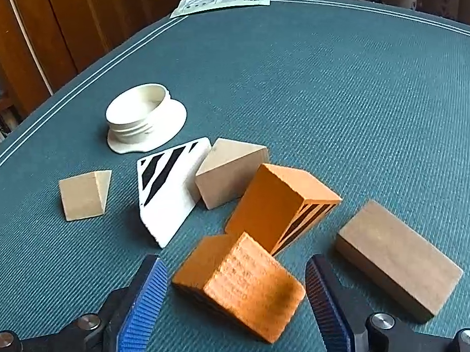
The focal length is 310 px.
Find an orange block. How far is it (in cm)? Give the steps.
Pixel: (229, 270)
Edge pixels: (223, 311), (262, 248)
Size in the image = √((262 − 223)² + (311 − 248)²) = 74 px
Physical size ≈ 3.0 cm
Distance from the camera = focal length × physical size / size in the image = 310 × 3.0 / 74 = 12.6 cm
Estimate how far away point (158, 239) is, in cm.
15.2
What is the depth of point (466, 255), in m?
0.124
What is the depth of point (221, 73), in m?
0.268
